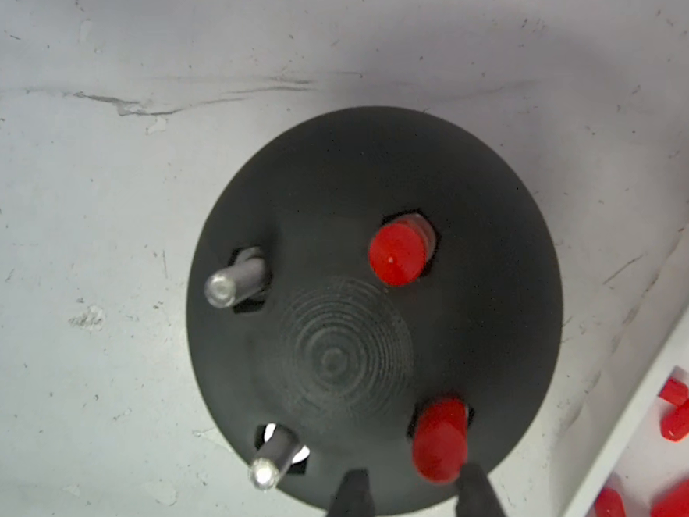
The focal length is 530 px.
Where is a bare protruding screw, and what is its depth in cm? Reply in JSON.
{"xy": [237, 281], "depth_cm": 11.7}
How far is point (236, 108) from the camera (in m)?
0.24
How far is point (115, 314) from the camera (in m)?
0.25
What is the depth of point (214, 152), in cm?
24.4
